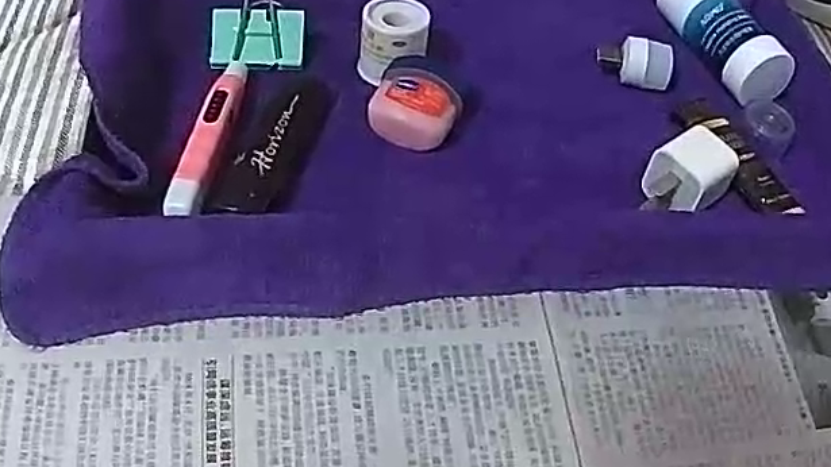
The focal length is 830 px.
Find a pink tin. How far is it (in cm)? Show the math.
Pixel: (414, 108)
Endpoints: (378, 85), (454, 123)
Apparent size = sqrt((454 - 378)**2 + (123 - 85)**2) = 85 px
True size ~ 3.4 cm
Distance from the camera = focal length * true size / apparent size = 830 * 3.4 / 85 = 33.2 cm
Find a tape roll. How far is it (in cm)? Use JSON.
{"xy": [397, 41], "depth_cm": 33.1}
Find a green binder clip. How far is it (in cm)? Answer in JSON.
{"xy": [262, 34], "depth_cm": 34.9}
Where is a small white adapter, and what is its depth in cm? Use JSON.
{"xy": [643, 58], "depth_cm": 34.9}
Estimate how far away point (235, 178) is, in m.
0.31
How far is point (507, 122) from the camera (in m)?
0.35
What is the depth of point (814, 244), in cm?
29.1
